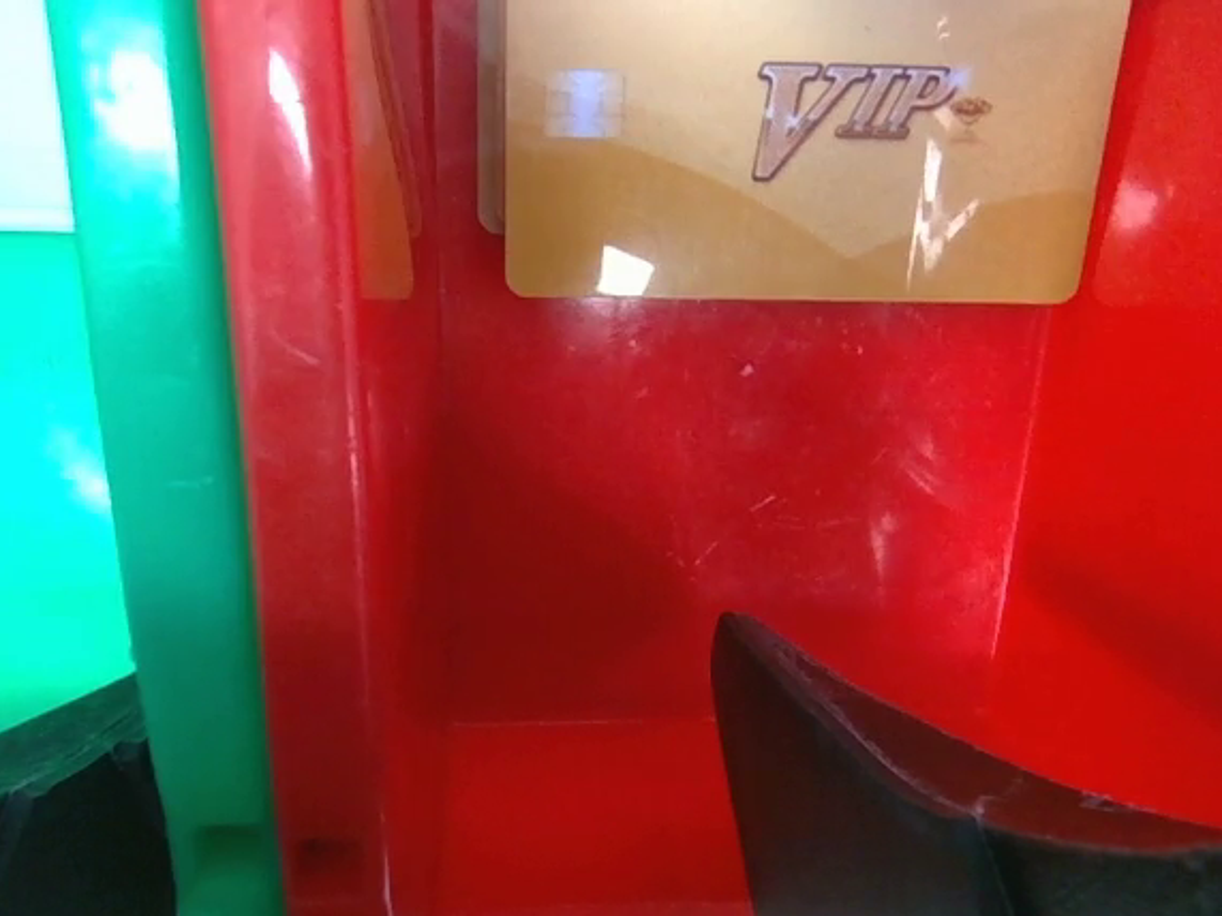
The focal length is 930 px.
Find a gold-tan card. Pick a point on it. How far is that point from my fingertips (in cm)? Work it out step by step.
Where the fingertips would meet: pixel (505, 628), depth: about 14.9 cm
Gold-tan card: pixel (771, 148), depth: about 13.9 cm
Forward = object depth - fingertip depth = 13.9 - 14.9 = -1.0 cm
Right of the fingertips: about 4.0 cm
Down from the fingertips: about -7.3 cm
Distance = sqrt(forward^2 + right^2 + down^2) = sqrt((-1.0)^2 + 4.0^2 + (-7.3)^2) = 8.4 cm
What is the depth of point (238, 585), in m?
0.078
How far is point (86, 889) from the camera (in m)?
0.080
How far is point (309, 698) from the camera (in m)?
0.081
